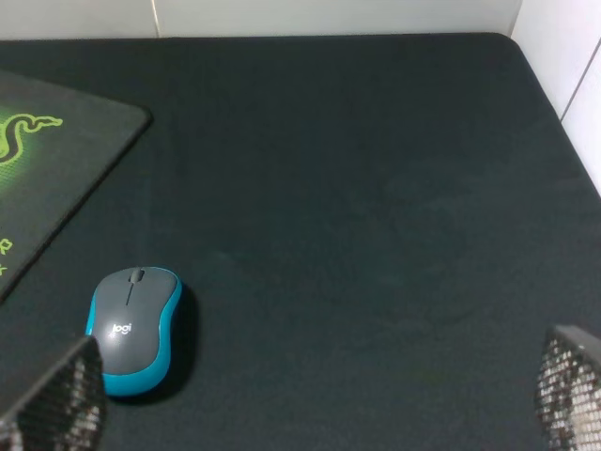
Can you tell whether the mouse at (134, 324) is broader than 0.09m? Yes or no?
No.
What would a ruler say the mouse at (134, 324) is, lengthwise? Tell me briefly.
It comes to about 0.087m.
